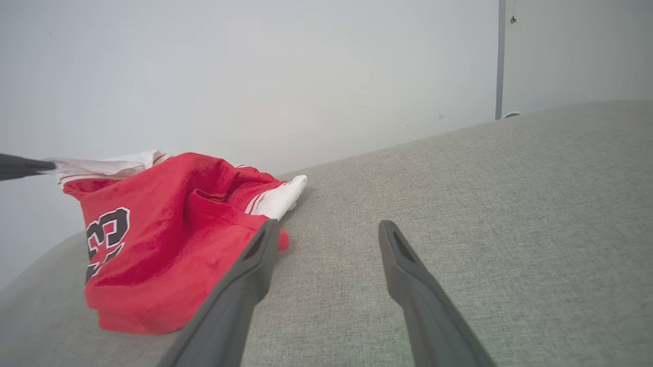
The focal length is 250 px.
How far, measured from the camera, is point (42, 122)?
560mm

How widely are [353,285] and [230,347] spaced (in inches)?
5.01

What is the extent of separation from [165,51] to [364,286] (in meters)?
0.549

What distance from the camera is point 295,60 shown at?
18.38 inches

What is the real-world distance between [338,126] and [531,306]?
436 millimetres

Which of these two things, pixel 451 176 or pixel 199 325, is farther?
pixel 451 176

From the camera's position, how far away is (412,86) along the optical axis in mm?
474

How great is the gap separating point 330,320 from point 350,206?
113mm

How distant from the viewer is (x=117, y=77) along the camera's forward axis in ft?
1.643

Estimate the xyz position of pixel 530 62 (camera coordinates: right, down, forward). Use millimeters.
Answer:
(407, -238, 489)

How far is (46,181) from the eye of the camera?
0.644 meters

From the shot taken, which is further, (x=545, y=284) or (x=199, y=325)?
(x=545, y=284)

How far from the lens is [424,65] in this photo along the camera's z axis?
0.455 meters

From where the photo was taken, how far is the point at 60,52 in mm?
481

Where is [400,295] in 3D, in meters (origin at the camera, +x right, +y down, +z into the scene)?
(0.024, 0.037, 0.083)

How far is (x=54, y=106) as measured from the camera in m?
0.539

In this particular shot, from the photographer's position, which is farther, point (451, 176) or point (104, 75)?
point (104, 75)

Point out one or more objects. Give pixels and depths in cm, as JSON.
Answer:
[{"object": "garment", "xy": [169, 239], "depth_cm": 22.6}, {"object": "pale wall", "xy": [254, 76], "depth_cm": 48.6}]
